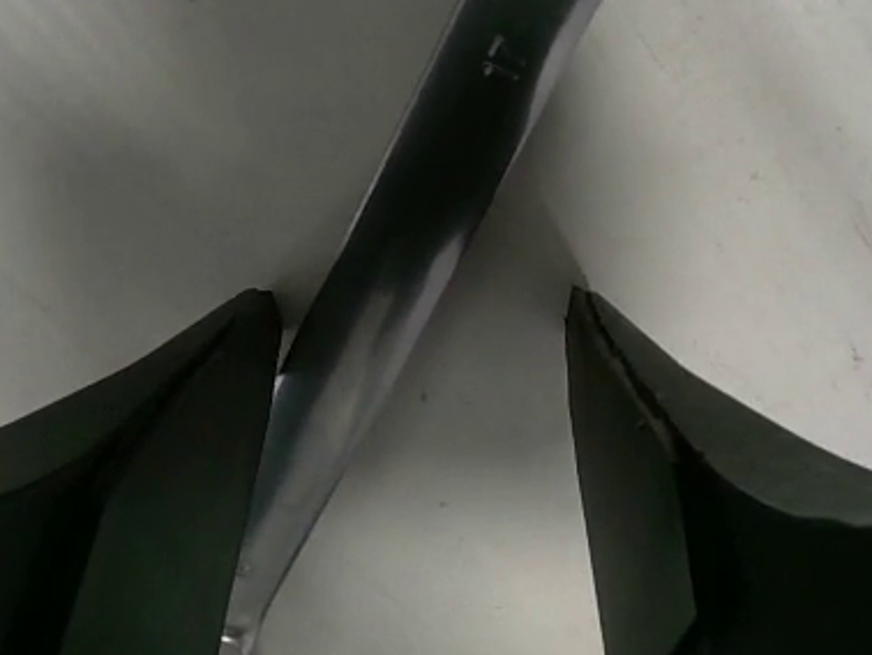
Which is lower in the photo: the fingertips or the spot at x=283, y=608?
In the photo, the spot at x=283, y=608 appears lower than the fingertips.
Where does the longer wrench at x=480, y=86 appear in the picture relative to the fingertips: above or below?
In the picture, the longer wrench at x=480, y=86 is above the fingertips.
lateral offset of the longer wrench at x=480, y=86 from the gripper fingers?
Maybe 0.009 metres right.
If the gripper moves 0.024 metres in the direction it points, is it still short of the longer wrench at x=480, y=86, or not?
no
